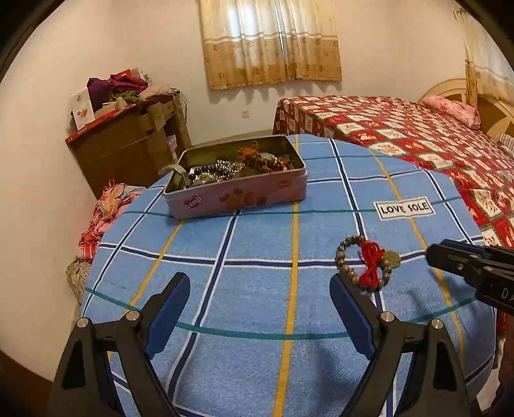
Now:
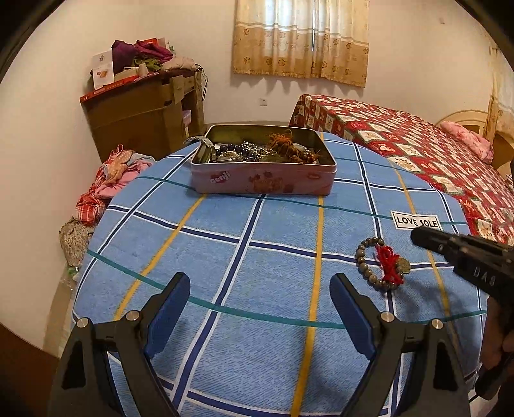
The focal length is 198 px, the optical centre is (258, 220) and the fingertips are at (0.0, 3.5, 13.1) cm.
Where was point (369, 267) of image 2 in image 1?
[351, 268]
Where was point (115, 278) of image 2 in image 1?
[109, 310]
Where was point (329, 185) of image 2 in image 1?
[303, 189]
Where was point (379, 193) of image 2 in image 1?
[360, 186]
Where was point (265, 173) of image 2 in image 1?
[234, 190]
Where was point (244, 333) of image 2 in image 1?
[222, 351]
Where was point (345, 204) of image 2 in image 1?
[322, 206]
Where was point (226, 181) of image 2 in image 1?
[200, 205]
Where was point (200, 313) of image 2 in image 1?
[182, 335]
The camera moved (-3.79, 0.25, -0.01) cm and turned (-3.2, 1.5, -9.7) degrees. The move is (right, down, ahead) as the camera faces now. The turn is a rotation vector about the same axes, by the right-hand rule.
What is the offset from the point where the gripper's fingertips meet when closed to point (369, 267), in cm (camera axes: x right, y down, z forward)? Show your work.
Match in image 1: (351, 268)
Lens distortion: too large to triangulate
Depth: about 18.0 cm
Right of the camera: about 11.5 cm
Down from the camera: about 4.9 cm
From the fingertips = (right, down, depth) - fingertips = (11.5, 4.9, 18.0) - (0.0, 3.5, 13.1) = (11.5, 1.4, 4.9) cm
Between the fingers? no
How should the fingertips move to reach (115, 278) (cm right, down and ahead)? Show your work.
Match in image 1: (109, 310)
Lens distortion: too large to triangulate
Depth: about 15.4 cm
Right of the camera: about -14.4 cm
Down from the camera: about 5.8 cm
From the fingertips = (right, down, depth) - fingertips = (-14.4, 5.8, 15.4) - (0.0, 3.5, 13.1) = (-14.4, 2.3, 2.3) cm
Between the fingers? no
